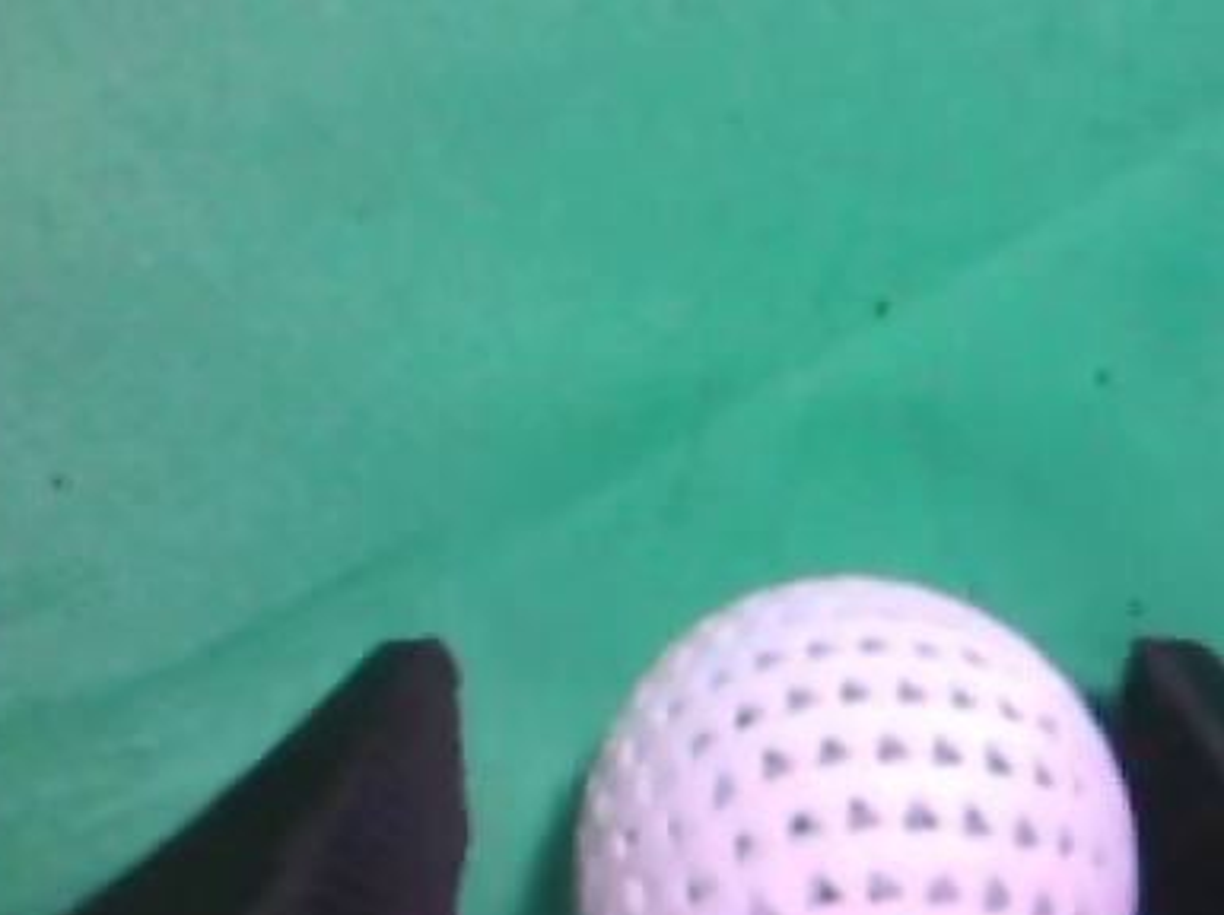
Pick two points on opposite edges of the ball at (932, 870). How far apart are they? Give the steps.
Actual span ~ 3.8 cm
Opposite edges: (577, 870), (1136, 870)
Span in the image = 1136 - 577 = 559 px
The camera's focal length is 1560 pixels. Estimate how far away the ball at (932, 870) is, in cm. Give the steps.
Depth = focal length * actual span / span in the image = 1560 * 3.8 / 559 = 10.6 cm
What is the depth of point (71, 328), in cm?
13.6
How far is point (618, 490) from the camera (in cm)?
13.9
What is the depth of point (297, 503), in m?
0.139
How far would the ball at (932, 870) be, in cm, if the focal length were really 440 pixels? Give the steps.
Depth = focal length * actual span / span in the image = 440 * 3.8 / 559 = 3.0 cm
